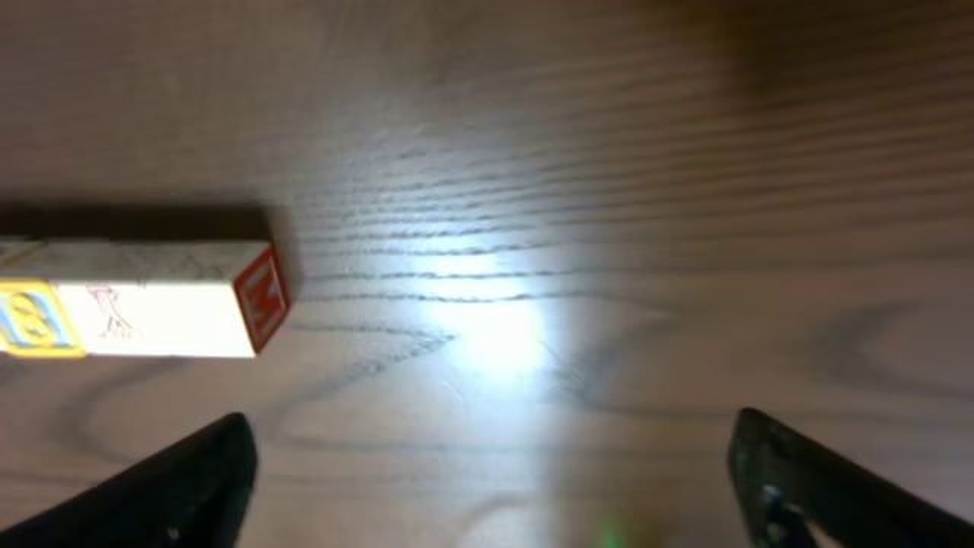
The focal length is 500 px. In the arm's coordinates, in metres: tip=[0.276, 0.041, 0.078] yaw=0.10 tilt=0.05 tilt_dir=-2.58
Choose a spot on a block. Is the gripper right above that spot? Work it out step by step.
Block: at (99, 297)
Where the gripper would land: (495, 259)
Gap right in the picture ≈ -0.128 m
Gap up in the picture ≈ -0.004 m
Picture right, in the arm's axes = (cos(yaw), sin(yaw)) = (cos(0.10), sin(0.10)) = (0.995, 0.100)
Picture up, in the arm's axes = (-sin(yaw), cos(yaw)) = (-0.100, 0.995)
Move = gap right × picture right + gap up × picture up = -0.128 × (0.995, 0.100) + (-0.004) × (-0.100, 0.995) = (-0.127, -0.017) m
New position = tip + move = (0.276, 0.041) + (-0.127, -0.017) = (0.149, 0.024) m
Length of the move = √((-0.127)² + (-0.017)²) = 0.128 m
Lined up (within 0.02 m)? 0.128 ≥ 0.02, so no
